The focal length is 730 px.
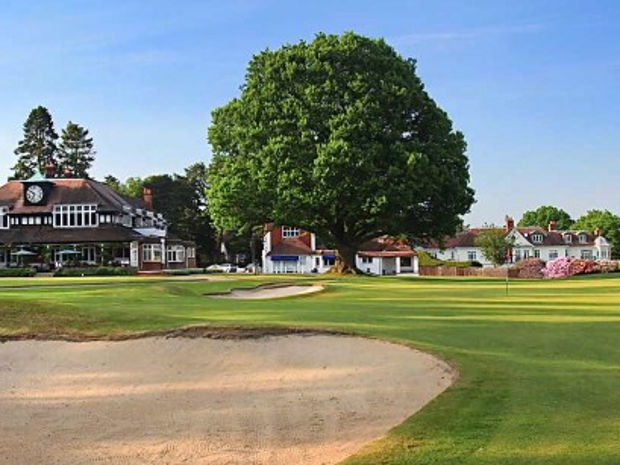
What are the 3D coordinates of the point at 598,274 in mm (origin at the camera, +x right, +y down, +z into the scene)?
(23956, 3526, 61375)

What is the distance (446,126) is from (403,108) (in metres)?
3.98

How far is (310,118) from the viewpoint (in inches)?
1937

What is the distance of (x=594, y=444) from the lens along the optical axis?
773 centimetres

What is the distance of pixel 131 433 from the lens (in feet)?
32.2

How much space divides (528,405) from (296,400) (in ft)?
11.8

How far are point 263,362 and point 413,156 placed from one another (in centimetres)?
3360

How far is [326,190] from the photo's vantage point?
47.3 metres

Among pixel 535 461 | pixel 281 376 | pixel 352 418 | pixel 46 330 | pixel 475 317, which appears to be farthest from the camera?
pixel 475 317

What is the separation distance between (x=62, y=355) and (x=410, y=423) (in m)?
9.17

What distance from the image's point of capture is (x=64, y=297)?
26867mm

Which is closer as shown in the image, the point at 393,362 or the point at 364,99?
the point at 393,362

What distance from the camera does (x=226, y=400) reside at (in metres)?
11.6

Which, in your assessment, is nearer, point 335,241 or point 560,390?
point 560,390

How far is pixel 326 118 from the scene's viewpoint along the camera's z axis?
1949 inches

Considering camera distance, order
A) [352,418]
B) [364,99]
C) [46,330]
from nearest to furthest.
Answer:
[352,418] → [46,330] → [364,99]

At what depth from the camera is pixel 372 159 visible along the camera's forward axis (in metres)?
47.1

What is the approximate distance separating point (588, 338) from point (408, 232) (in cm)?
3806

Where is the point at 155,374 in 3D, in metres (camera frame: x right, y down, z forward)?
(-2.91, 2.68, 13.65)

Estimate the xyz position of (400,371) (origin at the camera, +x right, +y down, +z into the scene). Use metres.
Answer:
(1.54, 2.37, 12.46)

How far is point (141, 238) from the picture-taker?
71000 mm

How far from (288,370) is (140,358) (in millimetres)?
3355
